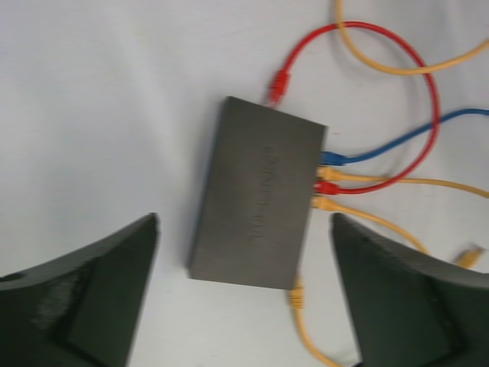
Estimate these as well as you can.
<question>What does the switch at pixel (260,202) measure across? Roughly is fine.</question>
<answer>approx. 100 mm</answer>
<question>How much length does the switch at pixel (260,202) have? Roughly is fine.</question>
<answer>approx. 154 mm</answer>
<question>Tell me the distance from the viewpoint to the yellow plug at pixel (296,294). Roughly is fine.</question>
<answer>approx. 292 mm</answer>
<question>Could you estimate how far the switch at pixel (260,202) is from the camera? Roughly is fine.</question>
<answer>approx. 262 mm</answer>
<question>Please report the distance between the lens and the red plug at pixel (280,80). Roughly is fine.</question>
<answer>approx. 280 mm</answer>
